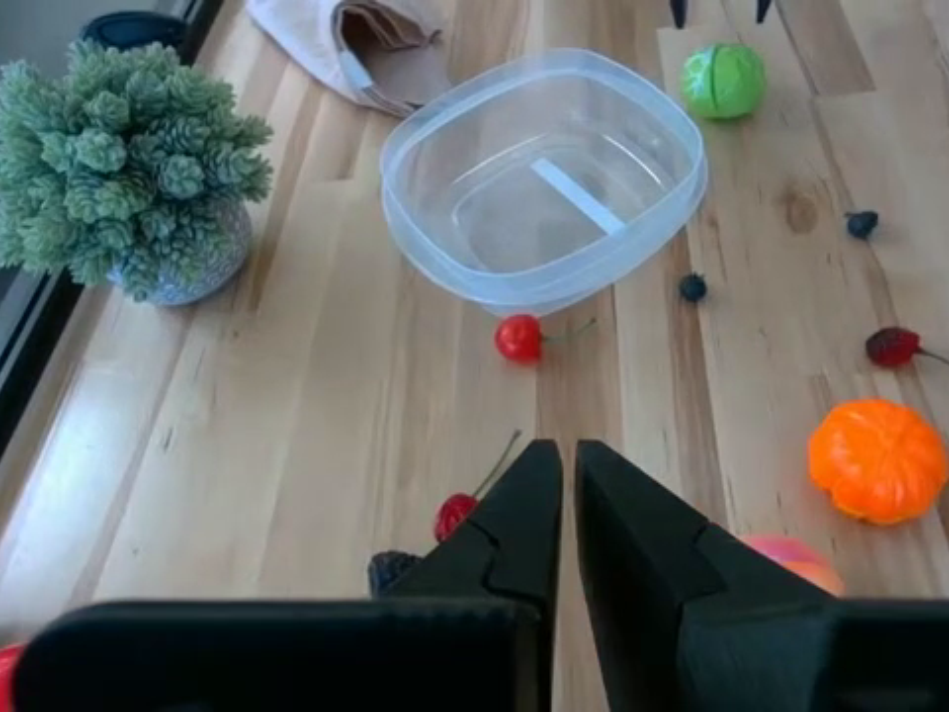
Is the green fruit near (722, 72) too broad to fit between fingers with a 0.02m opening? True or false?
True.
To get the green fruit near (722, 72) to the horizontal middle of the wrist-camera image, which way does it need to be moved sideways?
left
